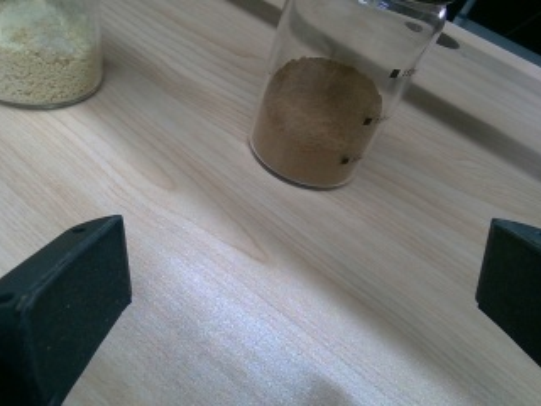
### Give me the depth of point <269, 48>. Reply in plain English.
The distance from the camera to point <269, 48> comes out to 0.263 meters.

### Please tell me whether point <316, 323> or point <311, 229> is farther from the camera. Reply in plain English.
Between point <316, 323> and point <311, 229>, the one lying at greater depth is point <311, 229>.

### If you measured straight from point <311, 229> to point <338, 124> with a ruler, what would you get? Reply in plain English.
The vector from point <311, 229> to point <338, 124> has a length of 0.045 meters.

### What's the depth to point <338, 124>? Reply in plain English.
From the look of it, point <338, 124> is 0.147 meters from the camera.

